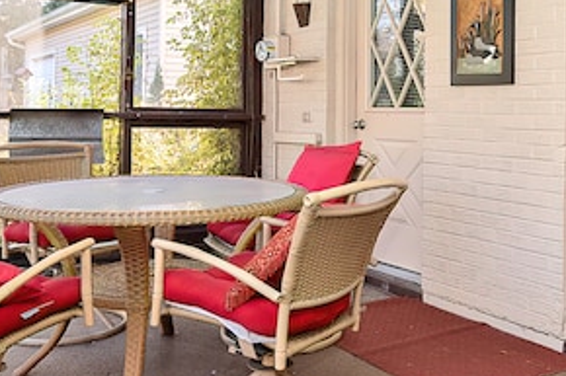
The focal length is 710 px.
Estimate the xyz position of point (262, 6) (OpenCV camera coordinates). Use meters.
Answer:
(-0.16, -1.43, 5.52)

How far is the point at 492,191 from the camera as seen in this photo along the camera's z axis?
3.53 m

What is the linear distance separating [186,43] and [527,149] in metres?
2.94

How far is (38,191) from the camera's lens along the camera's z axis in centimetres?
287

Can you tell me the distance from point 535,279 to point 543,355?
1.13 feet

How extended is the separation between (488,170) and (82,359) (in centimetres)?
210

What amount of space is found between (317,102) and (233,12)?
114cm

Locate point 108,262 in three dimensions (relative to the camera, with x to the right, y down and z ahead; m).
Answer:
(-1.12, 0.47, 4.75)

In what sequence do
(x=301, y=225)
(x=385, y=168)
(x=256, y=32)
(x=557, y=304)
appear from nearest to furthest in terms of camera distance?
(x=301, y=225) < (x=557, y=304) < (x=385, y=168) < (x=256, y=32)

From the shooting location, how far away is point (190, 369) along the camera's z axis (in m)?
3.12

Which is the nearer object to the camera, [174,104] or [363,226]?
[363,226]

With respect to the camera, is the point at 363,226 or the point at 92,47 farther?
the point at 92,47

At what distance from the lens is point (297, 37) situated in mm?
5153

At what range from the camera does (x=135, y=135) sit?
5264 mm

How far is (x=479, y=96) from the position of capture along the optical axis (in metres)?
3.59

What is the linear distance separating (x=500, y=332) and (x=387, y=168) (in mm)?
1411

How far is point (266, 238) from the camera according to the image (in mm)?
3136

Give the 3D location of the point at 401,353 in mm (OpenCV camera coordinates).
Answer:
(531, 734, 3225)

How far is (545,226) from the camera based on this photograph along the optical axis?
3.23 metres

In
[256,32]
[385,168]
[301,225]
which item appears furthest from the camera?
[256,32]

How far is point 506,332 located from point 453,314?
14.3 inches

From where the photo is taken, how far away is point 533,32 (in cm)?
324

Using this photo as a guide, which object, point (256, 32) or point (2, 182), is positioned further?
point (256, 32)
